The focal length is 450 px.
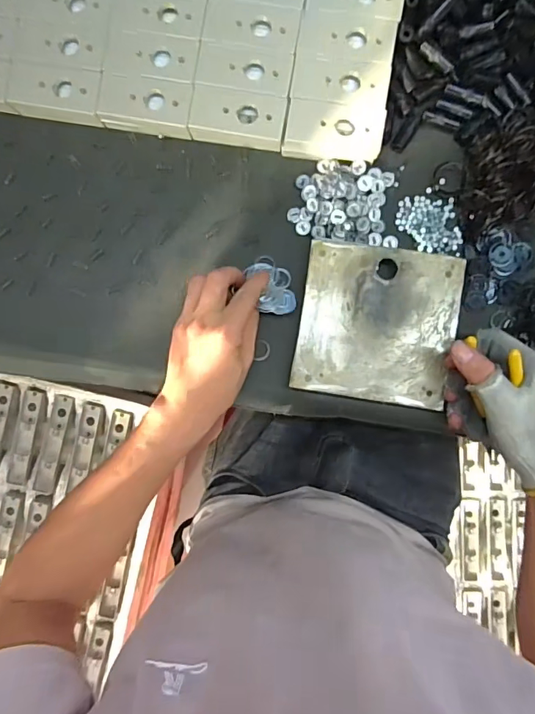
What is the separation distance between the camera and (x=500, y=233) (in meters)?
0.436

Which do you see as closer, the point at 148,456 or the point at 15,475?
the point at 148,456

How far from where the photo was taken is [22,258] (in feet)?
1.563

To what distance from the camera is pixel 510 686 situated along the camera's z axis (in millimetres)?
286

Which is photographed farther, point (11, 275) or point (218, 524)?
point (218, 524)

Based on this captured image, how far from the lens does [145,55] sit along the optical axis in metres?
0.445

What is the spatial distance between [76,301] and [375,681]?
42.1 centimetres

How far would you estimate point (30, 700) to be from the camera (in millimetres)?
297

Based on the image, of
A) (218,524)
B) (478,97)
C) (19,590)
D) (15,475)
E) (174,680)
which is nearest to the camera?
(174,680)

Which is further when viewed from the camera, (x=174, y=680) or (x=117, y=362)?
(x=117, y=362)

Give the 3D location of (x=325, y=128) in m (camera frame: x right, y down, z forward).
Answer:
(0.057, -0.222, 0.438)

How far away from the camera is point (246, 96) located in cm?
44.2

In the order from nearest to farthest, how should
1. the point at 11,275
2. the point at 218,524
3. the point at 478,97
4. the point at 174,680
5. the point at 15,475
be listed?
the point at 174,680, the point at 478,97, the point at 11,275, the point at 218,524, the point at 15,475

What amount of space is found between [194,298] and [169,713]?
299 millimetres

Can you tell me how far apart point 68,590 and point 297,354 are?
294 mm

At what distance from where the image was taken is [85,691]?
320 mm

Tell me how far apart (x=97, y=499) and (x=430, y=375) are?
1.082 feet

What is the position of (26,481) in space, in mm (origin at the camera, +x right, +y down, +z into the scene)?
(-378, 195, 708)

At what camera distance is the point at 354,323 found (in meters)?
0.439

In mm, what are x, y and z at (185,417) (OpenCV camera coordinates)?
(-76, 56, 417)

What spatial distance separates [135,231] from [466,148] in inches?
13.67

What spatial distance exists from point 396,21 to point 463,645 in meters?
0.536

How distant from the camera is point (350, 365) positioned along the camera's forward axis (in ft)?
1.444
